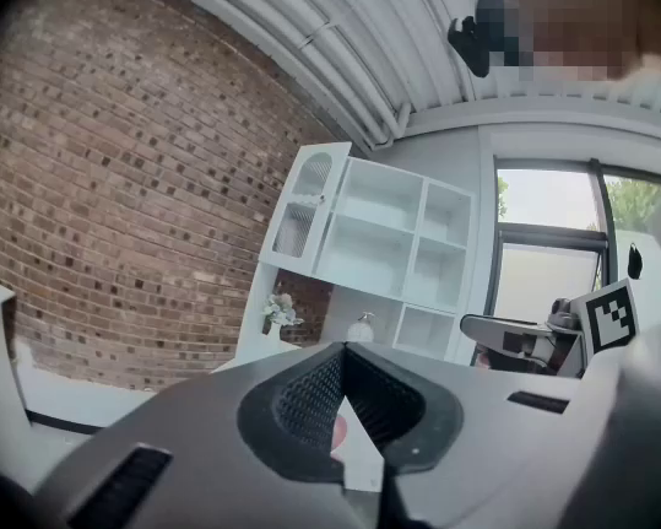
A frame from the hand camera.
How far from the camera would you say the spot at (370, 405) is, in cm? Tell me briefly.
Roughly 8.1 centimeters.

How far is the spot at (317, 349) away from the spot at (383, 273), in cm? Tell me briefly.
About 98.4 centimeters, straight-line.

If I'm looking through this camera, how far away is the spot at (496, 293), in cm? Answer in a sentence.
It's 97.4 centimeters away.

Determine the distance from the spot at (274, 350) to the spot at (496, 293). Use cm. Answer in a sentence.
They're about 144.7 centimeters apart.

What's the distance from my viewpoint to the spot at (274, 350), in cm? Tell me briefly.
96.4 centimeters or so.

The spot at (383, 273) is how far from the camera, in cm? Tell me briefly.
Approximately 103.6 centimeters.

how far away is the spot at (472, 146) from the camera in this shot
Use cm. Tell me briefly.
Estimated at 101.4 centimeters.

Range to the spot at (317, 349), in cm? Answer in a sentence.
Its depth is about 10.2 centimeters.

